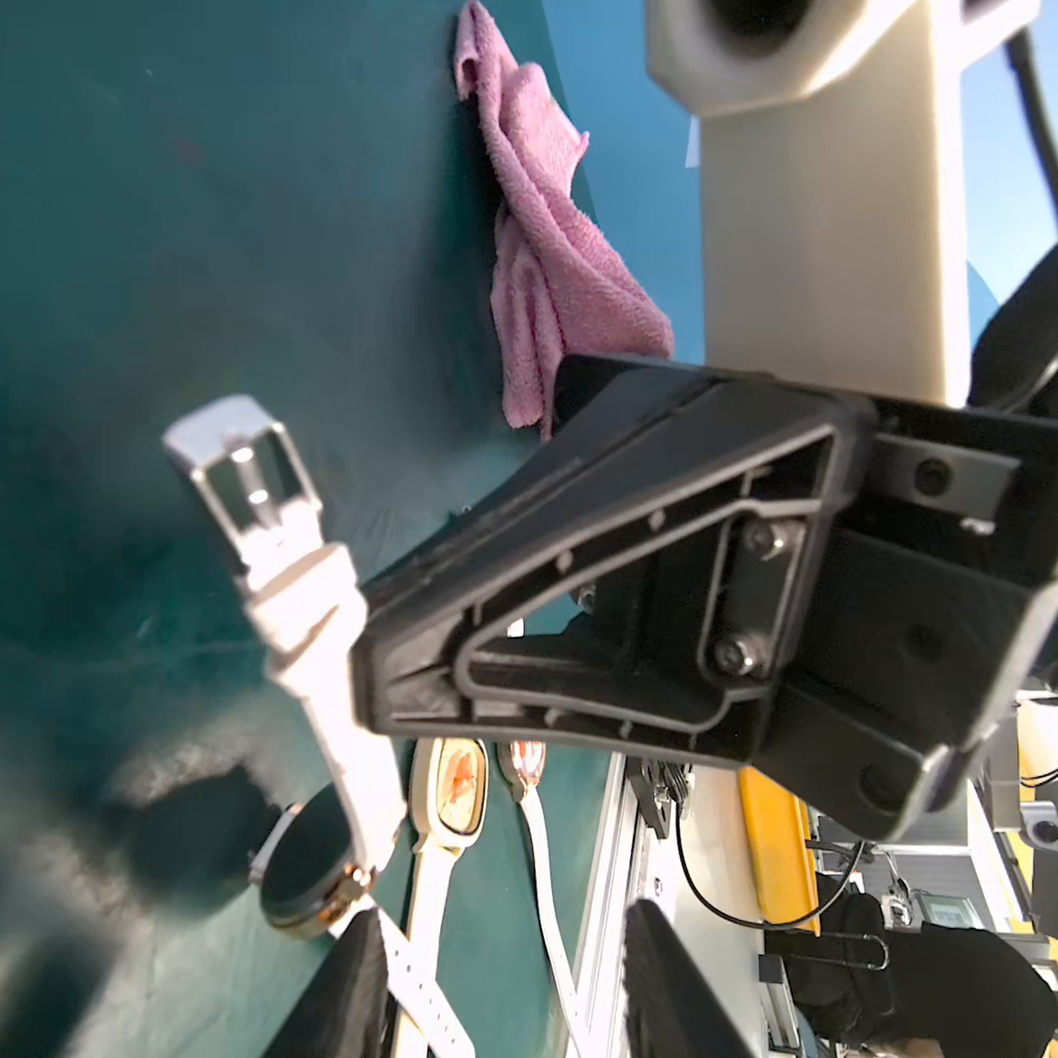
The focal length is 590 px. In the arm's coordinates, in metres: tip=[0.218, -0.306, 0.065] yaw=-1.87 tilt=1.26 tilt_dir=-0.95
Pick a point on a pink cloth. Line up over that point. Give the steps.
Pink cloth: pixel (567, 300)
Where the gripper would land: (262, 900)
Error right in the image ≈ 0.084 m
Error up in the image ≈ 0.205 m
Image right, in the arm's axes = (cos(yaw), sin(yaw)) = (cos(-1.87), sin(-1.87)) = (-0.295, -0.956)
Image up, in the arm's axes = (-sin(yaw), cos(yaw)) = (0.956, -0.295)
Move = error right · image right + error up · image up = 0.084 · (-0.295, -0.956) + 0.205 · (0.956, -0.295) = (0.171, -0.141) m
Target = tip + move = (0.218, -0.306) + (0.171, -0.141) = (0.389, -0.447) m
Distance to move = √(0.171² + (-0.141)²) = 0.222 m
Lined up before the move (within 0.02 m)? 0.222 ≥ 0.02, so no
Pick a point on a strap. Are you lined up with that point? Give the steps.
Strap: pixel (532, 797)
Where the gripper would land: (262, 900)
Error right in the image ≈ 0.120 m
Error up in the image ≈ 0.024 m
Image right, in the arm's axes = (cos(yaw), sin(yaw)) = (cos(-1.87), sin(-1.87)) = (-0.295, -0.956)
Image up, in the arm's axes = (-sin(yaw), cos(yaw)) = (0.956, -0.295)
Move = error right · image right + error up · image up = 0.120 · (-0.295, -0.956) + 0.024 · (0.956, -0.295) = (-0.012, -0.122) m
Target = tip + move = (0.218, -0.306) + (-0.012, -0.122) = (0.206, -0.428) m
Distance to move = √((-0.012)² + (-0.122)²) = 0.123 m
Lined up (within 0.02 m)? 0.123 ≥ 0.02, so no
